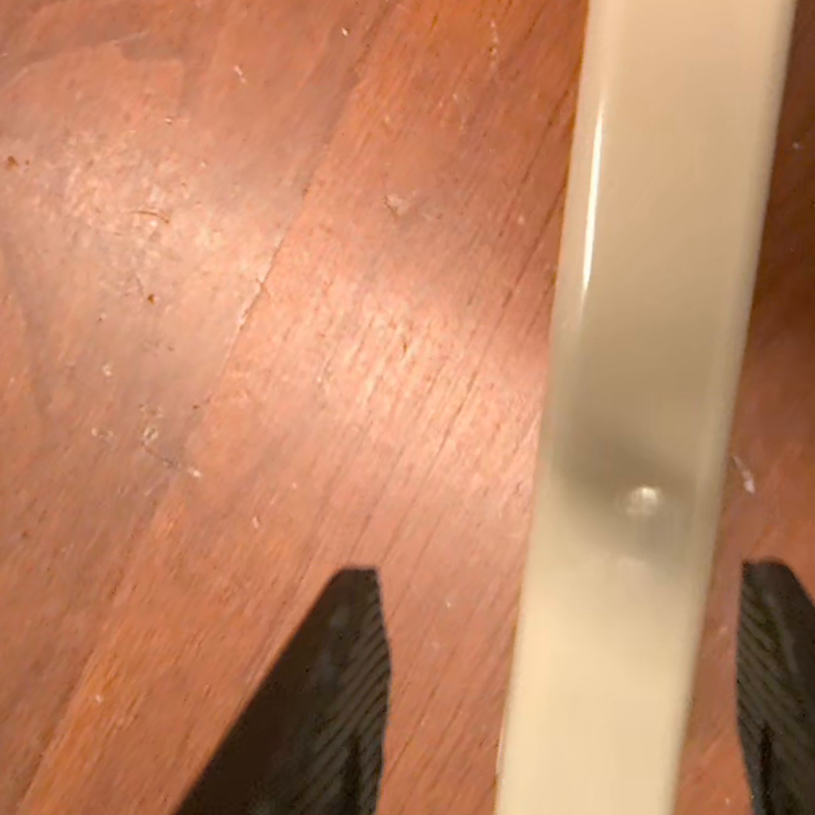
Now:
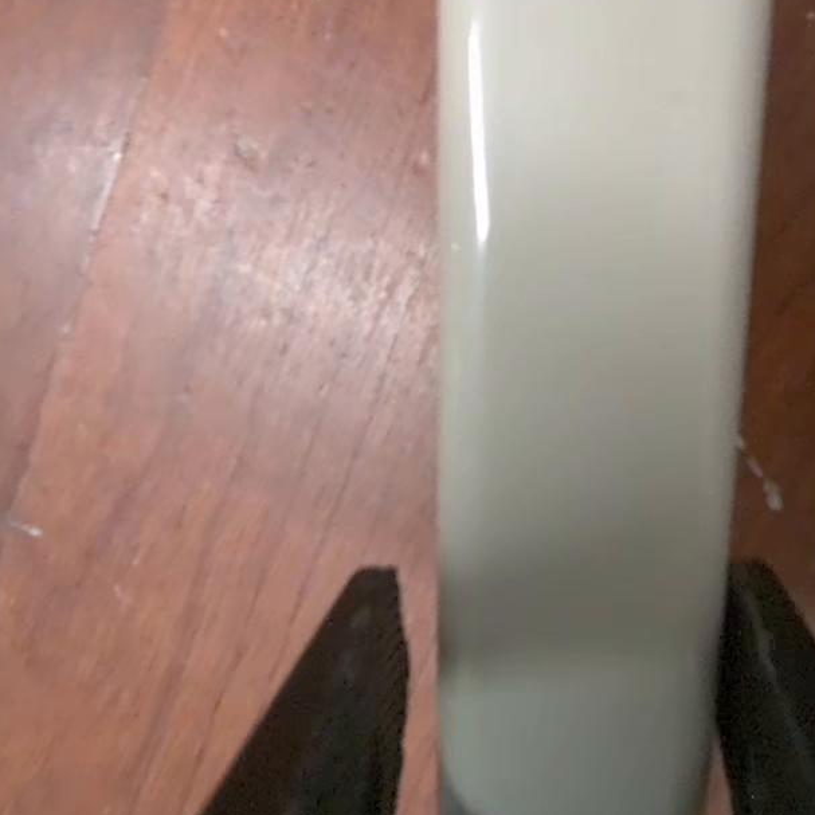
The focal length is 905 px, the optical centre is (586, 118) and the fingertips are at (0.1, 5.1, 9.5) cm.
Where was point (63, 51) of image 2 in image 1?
[269, 121]
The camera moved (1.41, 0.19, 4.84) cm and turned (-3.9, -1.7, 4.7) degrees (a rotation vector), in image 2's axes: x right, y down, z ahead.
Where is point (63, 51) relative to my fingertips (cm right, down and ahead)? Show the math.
Same point in image 1: (269, 121)
Lens distortion: small
With the camera's turn undone = (269, 121) rotated by (3.9, 1.7, -4.7) degrees = (297, 84)
Parallax in x = 297 − 63 = 234 px
Pixels from centre = 297 − 586 = -289 px
Depth = (focal length × move right − pixels from centre × move ahead) ÷ parallax = (905 × 1.41 − (-289) × 4.84) ÷ 234 = (1276.05 − (-1398.76)) ÷ 234 = 2674.81 ÷ 234 = 11.4 cm
Right of the camera = (x − centre x) × depth ÷ focal length = (63 − 586) × 11.4 ÷ 905 = -6.6 cm
Down from the camera = (y − centre y) × depth ÷ focal length = (51 − 118) × 11.4 ÷ 905 = -0.8 cm
From the fingertips = (right, down, depth) − fingertips = (-6.6, -0.8, 11.4) − (0.1, 5.1, 9.5) = (-6.7, -5.9, 1.9) cm
Between the fingers? no
